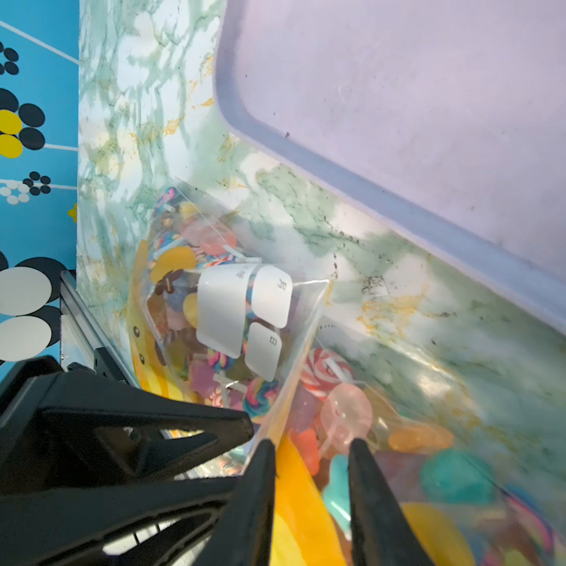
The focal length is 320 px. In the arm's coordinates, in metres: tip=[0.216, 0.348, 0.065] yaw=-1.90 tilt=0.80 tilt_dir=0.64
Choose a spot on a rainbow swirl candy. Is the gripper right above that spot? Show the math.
Rainbow swirl candy: pixel (261, 395)
Going straight down, the gripper lands at: (363, 415)
Offset right in the picture ≈ -0.055 m
Offset up in the picture ≈ -0.007 m, ignoring height (the point only appears above the landing spot because of the viewpoint)
Picture right, in the arm's axes = (cos(yaw), sin(yaw)) = (cos(-1.90), sin(-1.90)) = (-0.323, -0.946)
Picture up, in the arm's axes = (-sin(yaw), cos(yaw)) = (0.946, -0.323)
Move = offset right * picture right + offset up * picture up = -0.055 * (-0.323, -0.946) + (-0.007) * (0.946, -0.323) = (0.011, 0.054) m
Goal = tip + move = (0.216, 0.348) + (0.011, 0.054) = (0.227, 0.402) m
Distance to move = sqrt(0.011^2 + 0.054^2) = 0.055 m
Lined up (within 0.02 m)? 0.055 >= 0.02, so no
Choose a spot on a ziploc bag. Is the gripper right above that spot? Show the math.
Ziploc bag: pixel (229, 311)
Going straight down, the gripper lands at: (363, 415)
Offset right in the picture ≈ -0.073 m
Offset up in the picture ≈ 0.031 m
Picture right, in the arm's axes = (cos(yaw), sin(yaw)) = (cos(-1.90), sin(-1.90)) = (-0.323, -0.946)
Picture up, in the arm's axes = (-sin(yaw), cos(yaw)) = (0.946, -0.323)
Move = offset right * picture right + offset up * picture up = -0.073 * (-0.323, -0.946) + 0.031 * (0.946, -0.323) = (0.053, 0.059) m
Goal = tip + move = (0.216, 0.348) + (0.053, 0.059) = (0.269, 0.407) m
Distance to move = sqrt(0.053^2 + 0.059^2) = 0.079 m
Lined up (within 0.02 m)? 0.079 >= 0.02, so no
